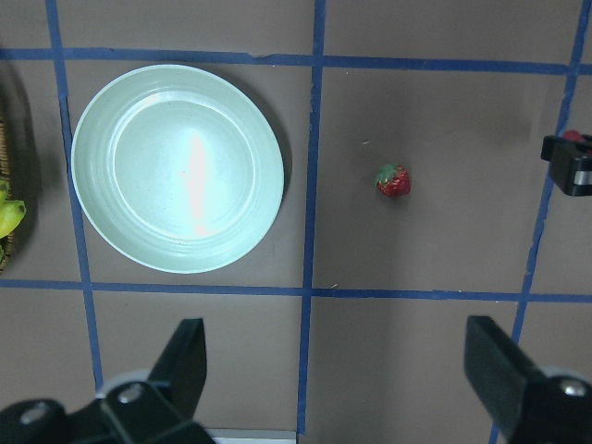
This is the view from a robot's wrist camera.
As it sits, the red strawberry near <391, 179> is 0.026 m tall.
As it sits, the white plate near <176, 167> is 0.023 m tall.
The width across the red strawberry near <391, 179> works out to 0.031 m.
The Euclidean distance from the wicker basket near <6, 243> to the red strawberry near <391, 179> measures 0.380 m.
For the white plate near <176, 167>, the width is 0.197 m.
